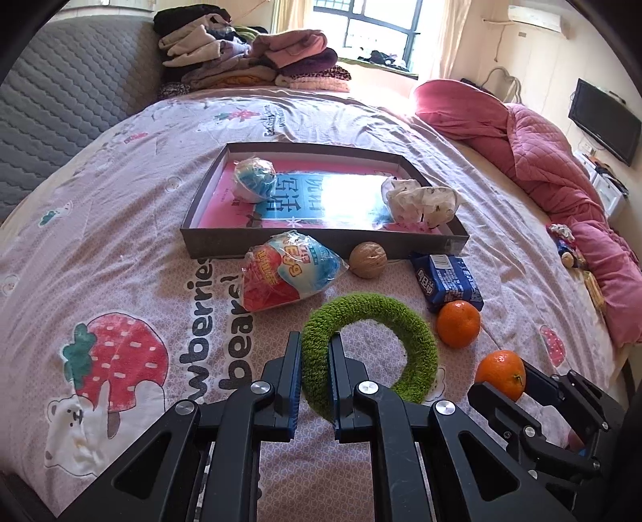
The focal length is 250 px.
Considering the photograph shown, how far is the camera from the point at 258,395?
7.4 cm

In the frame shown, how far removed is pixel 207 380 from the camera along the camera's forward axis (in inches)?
5.64

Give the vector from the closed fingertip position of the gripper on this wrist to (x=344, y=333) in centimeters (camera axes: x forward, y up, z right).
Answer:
(4.7, -0.8, 2.1)

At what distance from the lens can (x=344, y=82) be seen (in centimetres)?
98.5

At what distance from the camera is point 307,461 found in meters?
0.121

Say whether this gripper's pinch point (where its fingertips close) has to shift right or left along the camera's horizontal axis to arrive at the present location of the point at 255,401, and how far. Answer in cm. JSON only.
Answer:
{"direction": "left", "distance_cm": 2.0}

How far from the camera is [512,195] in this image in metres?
0.485

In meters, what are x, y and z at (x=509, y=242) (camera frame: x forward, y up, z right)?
(0.300, 0.052, 0.303)

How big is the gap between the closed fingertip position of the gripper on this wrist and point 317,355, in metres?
0.025

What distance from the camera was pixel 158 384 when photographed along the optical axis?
0.133 m

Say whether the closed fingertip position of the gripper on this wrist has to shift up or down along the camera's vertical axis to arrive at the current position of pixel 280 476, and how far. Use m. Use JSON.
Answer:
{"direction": "down", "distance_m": 0.085}

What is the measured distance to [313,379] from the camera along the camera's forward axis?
102 millimetres

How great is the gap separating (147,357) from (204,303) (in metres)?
0.064

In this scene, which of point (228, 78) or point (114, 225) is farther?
point (228, 78)

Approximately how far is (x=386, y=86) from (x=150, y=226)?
3029 millimetres

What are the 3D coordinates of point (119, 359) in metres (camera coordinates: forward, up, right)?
(0.134, -0.063, -0.148)

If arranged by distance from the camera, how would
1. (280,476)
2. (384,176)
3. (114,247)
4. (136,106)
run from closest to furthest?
(280,476) < (114,247) < (384,176) < (136,106)

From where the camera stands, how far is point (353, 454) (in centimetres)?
12.6

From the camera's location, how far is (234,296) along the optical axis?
0.631 feet

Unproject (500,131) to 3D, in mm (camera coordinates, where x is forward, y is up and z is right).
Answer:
(577, 503, 645)

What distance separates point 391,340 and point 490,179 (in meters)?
0.614

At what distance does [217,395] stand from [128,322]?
0.099 m

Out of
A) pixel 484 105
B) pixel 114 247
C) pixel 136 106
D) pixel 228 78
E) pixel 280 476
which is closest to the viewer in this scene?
pixel 280 476

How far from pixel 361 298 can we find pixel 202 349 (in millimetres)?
115

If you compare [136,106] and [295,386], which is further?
[136,106]

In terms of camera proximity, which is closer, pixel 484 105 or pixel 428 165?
pixel 428 165

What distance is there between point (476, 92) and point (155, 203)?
1.019 m
